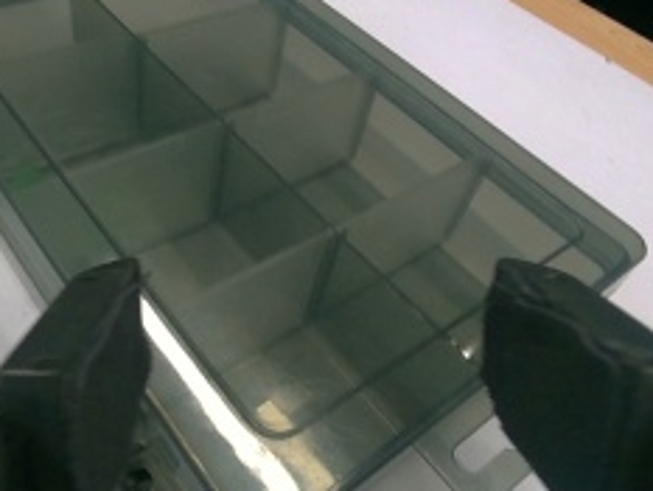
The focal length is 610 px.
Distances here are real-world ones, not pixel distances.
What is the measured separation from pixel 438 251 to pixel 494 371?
0.12 m

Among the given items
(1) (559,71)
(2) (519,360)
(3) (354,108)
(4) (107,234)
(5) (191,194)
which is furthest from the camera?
(1) (559,71)

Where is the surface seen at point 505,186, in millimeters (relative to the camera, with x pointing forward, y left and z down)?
(189, -53, -17)

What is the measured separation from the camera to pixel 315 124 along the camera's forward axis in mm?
203

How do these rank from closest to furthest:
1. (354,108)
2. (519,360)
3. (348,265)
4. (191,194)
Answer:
1. (519,360)
2. (348,265)
3. (191,194)
4. (354,108)

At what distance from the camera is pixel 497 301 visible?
9.6 cm

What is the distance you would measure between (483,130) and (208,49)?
0.321ft

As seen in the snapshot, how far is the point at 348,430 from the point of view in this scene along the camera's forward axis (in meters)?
0.11

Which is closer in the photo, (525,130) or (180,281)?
(180,281)

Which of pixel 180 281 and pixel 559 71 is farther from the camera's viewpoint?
pixel 559 71

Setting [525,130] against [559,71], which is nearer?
[525,130]

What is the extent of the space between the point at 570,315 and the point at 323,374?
99 mm

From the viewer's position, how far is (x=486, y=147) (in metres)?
0.19

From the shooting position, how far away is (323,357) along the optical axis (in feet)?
0.57

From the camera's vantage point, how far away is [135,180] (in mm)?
162

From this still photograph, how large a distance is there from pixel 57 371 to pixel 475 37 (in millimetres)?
312

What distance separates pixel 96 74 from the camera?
0.19 metres

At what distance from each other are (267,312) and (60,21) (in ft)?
0.47

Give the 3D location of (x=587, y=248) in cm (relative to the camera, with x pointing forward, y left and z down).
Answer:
(17.4, -7.0, 0.1)

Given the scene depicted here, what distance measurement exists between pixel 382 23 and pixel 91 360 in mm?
289

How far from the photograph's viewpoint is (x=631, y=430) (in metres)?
0.07

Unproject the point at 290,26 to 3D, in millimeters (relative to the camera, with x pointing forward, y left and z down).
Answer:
(231, 14, -82)

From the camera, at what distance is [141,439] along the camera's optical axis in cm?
9.9
